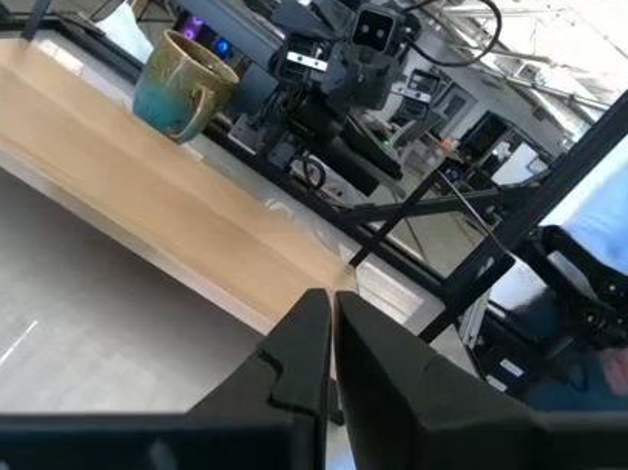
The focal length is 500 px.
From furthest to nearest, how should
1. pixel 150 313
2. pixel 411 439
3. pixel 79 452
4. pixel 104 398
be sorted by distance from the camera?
1. pixel 150 313
2. pixel 104 398
3. pixel 411 439
4. pixel 79 452

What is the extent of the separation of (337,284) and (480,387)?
0.41 metres

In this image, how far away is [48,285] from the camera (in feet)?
0.97

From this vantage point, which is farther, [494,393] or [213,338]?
[213,338]

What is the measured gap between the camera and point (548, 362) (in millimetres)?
775

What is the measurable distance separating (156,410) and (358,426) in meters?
0.23

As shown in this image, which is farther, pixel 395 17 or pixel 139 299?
pixel 395 17

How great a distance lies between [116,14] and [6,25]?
0.20m

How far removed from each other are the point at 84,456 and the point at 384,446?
47mm

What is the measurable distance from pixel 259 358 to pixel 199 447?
0.125ft

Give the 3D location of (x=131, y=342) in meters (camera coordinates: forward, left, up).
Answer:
(0.306, 0.114, -0.067)

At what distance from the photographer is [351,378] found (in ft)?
0.29

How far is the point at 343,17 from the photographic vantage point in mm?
576

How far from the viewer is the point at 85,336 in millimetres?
286

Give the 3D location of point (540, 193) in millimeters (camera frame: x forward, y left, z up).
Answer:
(725, -321, 60)

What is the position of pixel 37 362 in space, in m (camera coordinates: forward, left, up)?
(0.252, 0.144, -0.067)

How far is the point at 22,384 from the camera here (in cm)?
23.8

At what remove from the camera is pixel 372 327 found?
0.08 metres

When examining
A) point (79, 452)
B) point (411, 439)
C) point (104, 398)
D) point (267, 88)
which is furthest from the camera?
point (267, 88)

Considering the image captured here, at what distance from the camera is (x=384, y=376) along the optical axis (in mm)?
69

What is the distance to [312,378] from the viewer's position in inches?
2.61

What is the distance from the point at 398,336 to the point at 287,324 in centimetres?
1.9

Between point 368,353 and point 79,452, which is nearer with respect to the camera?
point 79,452
